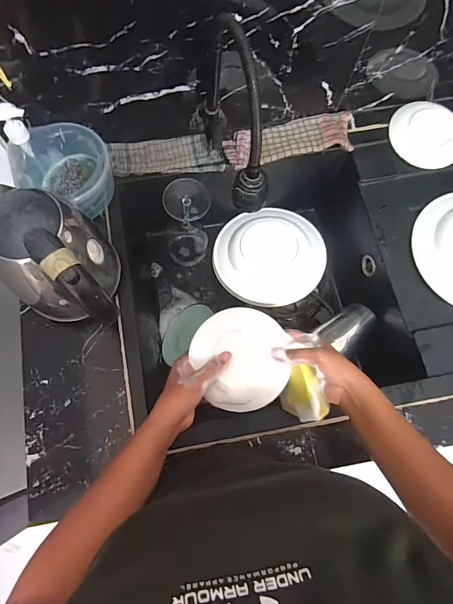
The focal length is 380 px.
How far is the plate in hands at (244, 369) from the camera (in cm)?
51.7
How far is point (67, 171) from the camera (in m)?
0.606
